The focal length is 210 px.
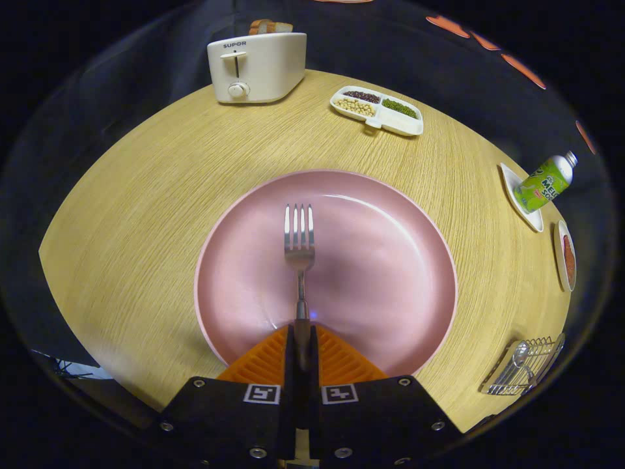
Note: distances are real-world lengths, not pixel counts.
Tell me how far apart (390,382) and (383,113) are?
388 mm

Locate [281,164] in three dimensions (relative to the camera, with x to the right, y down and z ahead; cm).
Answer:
(-3.4, -9.2, 22.9)

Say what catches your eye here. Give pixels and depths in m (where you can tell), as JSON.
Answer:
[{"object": "small red-filled dish", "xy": [567, 254]}, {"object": "steel fork", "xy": [299, 243], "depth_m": 0.166}, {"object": "round wooden table", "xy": [141, 215], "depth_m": 0.183}, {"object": "wire cutlery holder", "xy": [526, 368]}, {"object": "pink plate", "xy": [390, 274], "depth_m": 0.173}, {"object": "white toaster", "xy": [256, 66]}]

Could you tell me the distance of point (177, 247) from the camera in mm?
172

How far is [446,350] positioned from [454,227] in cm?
15.8

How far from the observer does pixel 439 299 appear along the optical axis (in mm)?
152

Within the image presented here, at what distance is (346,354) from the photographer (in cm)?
9.8

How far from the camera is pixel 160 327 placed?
0.447ft

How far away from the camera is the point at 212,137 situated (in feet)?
0.813

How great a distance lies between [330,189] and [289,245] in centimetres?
7.2

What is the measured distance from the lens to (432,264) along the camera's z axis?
0.561 ft

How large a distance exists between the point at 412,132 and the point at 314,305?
309 millimetres

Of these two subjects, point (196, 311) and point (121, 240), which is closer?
point (196, 311)

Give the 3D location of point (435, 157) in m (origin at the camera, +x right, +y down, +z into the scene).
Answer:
(0.191, -0.137, 0.271)

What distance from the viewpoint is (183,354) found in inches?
5.06

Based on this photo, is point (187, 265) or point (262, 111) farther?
point (262, 111)

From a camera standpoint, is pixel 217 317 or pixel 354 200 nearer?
pixel 217 317

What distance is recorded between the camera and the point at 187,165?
220mm
